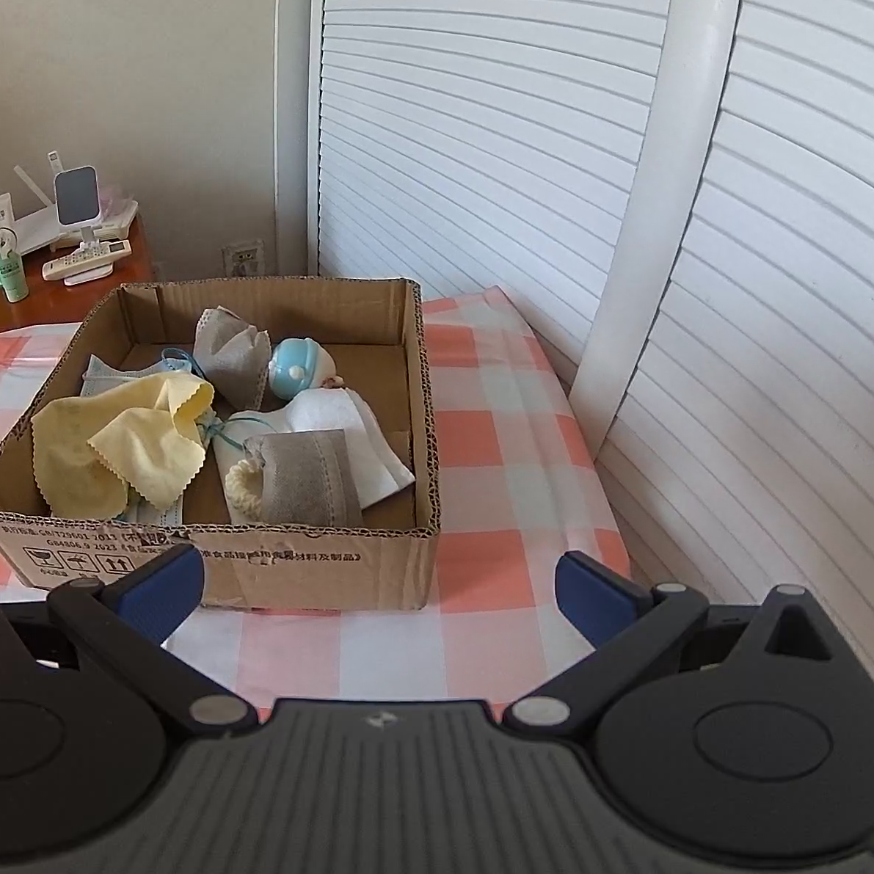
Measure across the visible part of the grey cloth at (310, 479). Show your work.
True size ≈ 5.3 cm
Endpoints: (262, 490), (350, 471)
Size in the image = √((350 − 262)² + (490 − 471)²) = 90 px
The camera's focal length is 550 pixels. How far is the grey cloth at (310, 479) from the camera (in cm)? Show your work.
Distance = focal length × true size / size in the image = 550 × 5.3 / 90 = 32.4 cm
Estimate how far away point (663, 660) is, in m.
0.07
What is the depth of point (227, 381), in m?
0.38
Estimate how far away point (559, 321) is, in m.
0.50
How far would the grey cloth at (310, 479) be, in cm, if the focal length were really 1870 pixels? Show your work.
Distance = focal length × true size / size in the image = 1870 × 5.3 / 90 = 110.1 cm
